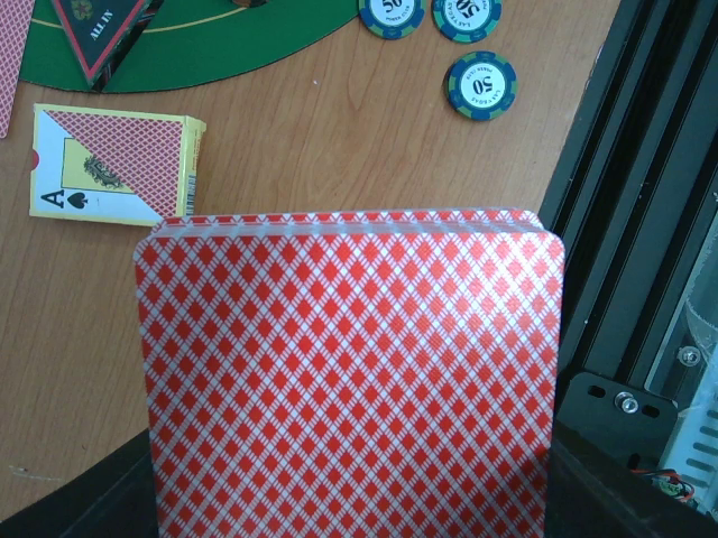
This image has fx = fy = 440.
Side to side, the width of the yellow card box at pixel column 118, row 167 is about six centimetres.
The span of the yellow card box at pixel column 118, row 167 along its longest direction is nine centimetres.
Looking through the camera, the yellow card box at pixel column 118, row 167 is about twenty-five centimetres away.
